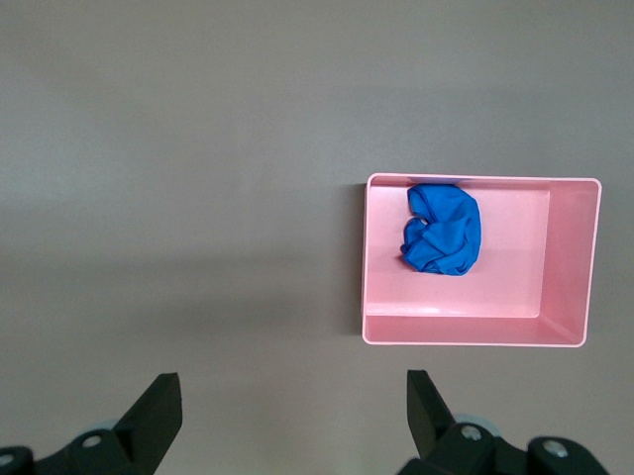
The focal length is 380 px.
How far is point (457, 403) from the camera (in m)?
0.671
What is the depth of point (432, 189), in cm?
61.1
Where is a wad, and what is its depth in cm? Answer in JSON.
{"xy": [443, 231], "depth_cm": 59.6}
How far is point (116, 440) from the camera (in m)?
0.105
